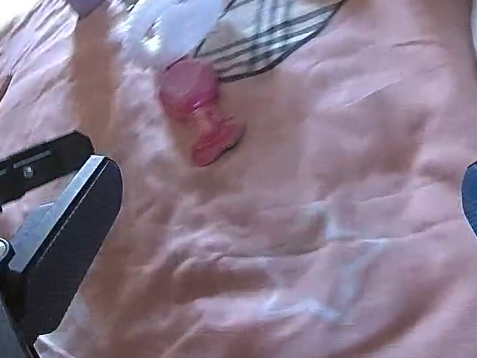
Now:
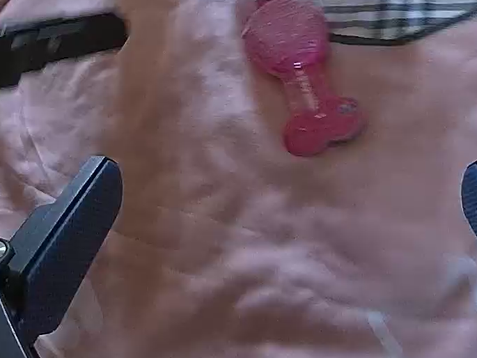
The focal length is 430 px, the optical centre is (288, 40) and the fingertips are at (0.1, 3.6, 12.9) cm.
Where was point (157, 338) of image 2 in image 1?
[125, 316]
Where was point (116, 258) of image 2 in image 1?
[96, 273]
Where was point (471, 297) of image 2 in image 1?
[326, 229]
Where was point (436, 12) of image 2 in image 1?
[292, 38]
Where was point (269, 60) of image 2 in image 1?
[177, 107]
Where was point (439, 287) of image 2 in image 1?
[300, 227]
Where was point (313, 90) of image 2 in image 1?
[208, 119]
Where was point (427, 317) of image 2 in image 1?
[298, 252]
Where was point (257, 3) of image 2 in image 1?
[166, 70]
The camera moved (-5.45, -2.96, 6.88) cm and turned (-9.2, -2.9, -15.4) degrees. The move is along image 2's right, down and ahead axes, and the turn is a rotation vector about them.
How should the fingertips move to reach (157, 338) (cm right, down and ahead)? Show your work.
In image 1: (125, 316)
Lens distortion: large, but it mostly cancels out here
Without the rotation = (125, 316) rotated by (9.2, 2.9, 15.4) degrees = (108, 180)
Shift in y = 180 - 338 = -158 px
Pixels from centre = 180 - 40 = 140 px
Depth = (focal length * move down - pixels from centre * move ahead) / shift = (430 * (-2.96) - 140 * 6.88) / (-158) = (-1272.8 - 963.2) / (-158) = -2236 / (-158) = 14.2 cm
Right of the camera: about -5.4 cm
Down from the camera: about 12.5 cm
Offset = (right, down, depth) - fingertips = (-5.4, 12.5, 14.2) - (0.1, 3.6, 12.9) = (-5.5, 8.9, 1.3) cm
Between the fingers? no
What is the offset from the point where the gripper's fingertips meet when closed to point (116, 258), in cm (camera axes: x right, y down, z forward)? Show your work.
In image 1: (96, 273)
Lens distortion: large, but it mostly cancels out here
Without the rotation = (96, 273) rotated by (9.2, 2.9, 15.4) degrees = (90, 137)
Shift in y = 137 - 258 = -121 px
Pixels from centre = 137 - 40 = 97 px
Depth = (focal length * move down - pixels from centre * move ahead) / shift = (430 * (-2.96) - 97 * 6.88) / (-121) = (-1272.8 - 667.36) / (-121) = -1940.16 / (-121) = 16.0 cm
Right of the camera: about -7.5 cm
Down from the camera: about 9.6 cm
Offset = (right, down, depth) - fingertips = (-7.5, 9.6, 16.0) - (0.1, 3.6, 12.9) = (-7.6, 6.0, 3.1) cm
Between the fingers? no
